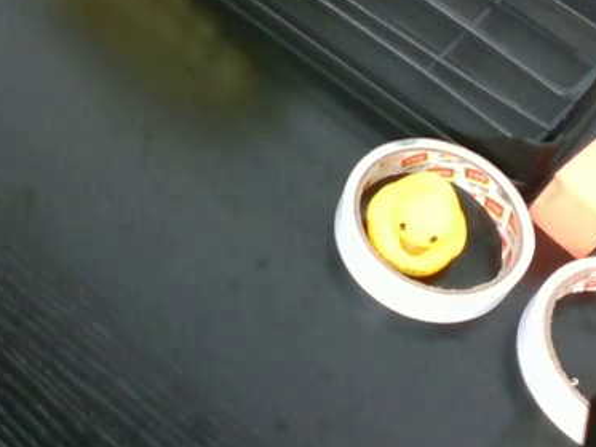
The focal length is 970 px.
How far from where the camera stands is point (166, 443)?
1.282 feet

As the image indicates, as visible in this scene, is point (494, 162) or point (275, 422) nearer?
point (275, 422)

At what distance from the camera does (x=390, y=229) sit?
0.441 m

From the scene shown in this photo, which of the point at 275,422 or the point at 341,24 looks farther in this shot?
the point at 341,24

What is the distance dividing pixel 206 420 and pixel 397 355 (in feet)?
0.302

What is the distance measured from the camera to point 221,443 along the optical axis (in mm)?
396

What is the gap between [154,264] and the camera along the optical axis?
1.416ft

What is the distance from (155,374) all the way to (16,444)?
61mm

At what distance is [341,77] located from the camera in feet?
1.676

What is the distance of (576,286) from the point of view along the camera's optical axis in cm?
46.8

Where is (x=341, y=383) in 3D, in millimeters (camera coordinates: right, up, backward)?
(19, -70, -422)

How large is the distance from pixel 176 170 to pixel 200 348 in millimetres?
93

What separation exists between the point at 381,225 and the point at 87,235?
0.438ft

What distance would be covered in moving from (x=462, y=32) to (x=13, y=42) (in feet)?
0.773

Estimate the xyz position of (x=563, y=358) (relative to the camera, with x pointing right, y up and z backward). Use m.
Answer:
(0.122, -0.062, -0.454)

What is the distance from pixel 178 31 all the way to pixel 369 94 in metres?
0.106

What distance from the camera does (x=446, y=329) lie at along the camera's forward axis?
44.8cm

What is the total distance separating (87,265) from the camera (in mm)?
424

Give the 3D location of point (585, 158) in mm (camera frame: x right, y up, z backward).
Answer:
(138, 31, -470)

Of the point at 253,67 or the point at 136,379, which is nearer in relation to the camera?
the point at 136,379

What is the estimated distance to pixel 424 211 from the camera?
43.5 cm
